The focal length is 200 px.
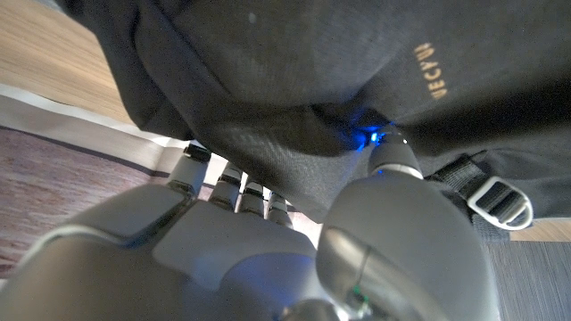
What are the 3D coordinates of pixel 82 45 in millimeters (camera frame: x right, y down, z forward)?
(-177, -99, 177)

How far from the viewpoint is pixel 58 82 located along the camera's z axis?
0.23 meters

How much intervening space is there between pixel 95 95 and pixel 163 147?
0.09 m

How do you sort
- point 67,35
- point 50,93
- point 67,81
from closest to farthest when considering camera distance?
point 67,35, point 67,81, point 50,93

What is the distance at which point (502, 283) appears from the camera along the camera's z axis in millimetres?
1305

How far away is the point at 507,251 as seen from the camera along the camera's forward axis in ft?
4.37

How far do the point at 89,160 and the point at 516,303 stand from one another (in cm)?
211.2

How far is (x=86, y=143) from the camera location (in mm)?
260

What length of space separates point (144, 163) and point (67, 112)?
0.11m

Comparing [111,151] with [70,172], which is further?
[111,151]

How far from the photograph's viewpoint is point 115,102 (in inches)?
9.79

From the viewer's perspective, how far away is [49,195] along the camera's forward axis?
22.6cm

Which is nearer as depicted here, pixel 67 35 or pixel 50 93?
pixel 67 35

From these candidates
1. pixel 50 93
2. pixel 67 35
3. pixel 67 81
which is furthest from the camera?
pixel 50 93

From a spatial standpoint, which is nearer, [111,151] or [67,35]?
[67,35]

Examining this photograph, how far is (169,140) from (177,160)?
0.03m

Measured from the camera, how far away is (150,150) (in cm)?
29.5

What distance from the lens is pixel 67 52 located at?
186mm

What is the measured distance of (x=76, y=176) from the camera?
242mm

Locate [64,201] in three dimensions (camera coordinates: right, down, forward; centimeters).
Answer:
(-25.2, 3.9, 23.0)

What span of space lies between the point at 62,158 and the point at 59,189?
0.04 meters

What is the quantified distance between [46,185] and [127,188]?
7.3cm

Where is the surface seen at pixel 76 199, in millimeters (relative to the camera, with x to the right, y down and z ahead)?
(-245, 37, 236)
